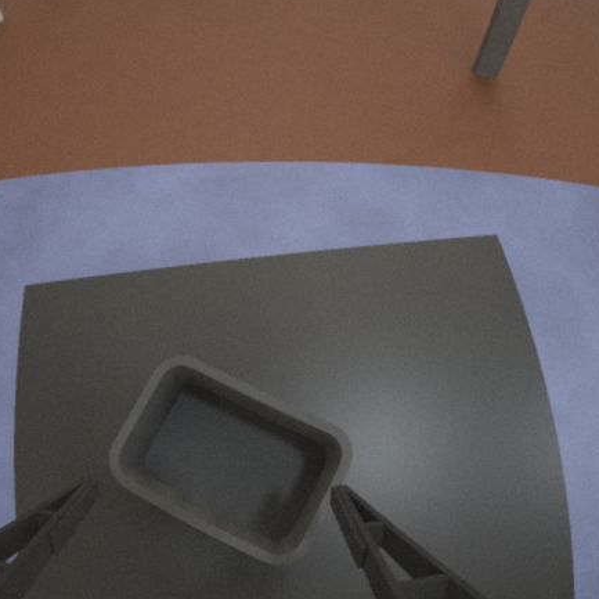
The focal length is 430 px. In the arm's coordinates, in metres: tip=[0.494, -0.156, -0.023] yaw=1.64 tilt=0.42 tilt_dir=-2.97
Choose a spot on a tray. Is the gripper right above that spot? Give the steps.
Tray: pixel (231, 459)
Where the gripper would land: (227, 489)
Gap right in the image ≈ 0.002 m
Gap up in the image ≈ 0.015 m
Image right, in the arm's axes = (cos(yaw), sin(yaw)) = (cos(1.64), sin(1.64)) = (-0.069, 0.998)
Image up, in the arm's axes = (-sin(yaw), cos(yaw)) = (-0.998, -0.069)
Move = gap right × image right + gap up × image up = 0.002 × (-0.069, 0.998) + 0.015 × (-0.998, -0.069) = (-0.015, 0.001) m
Goal = tip + move = (0.494, -0.156) + (-0.015, 0.001) = (0.479, -0.155) m
Distance to move = √((-0.015)² + 0.001²) = 0.015 m
Lined up (within 0.02 m)? 0.015 < 0.02, so yes
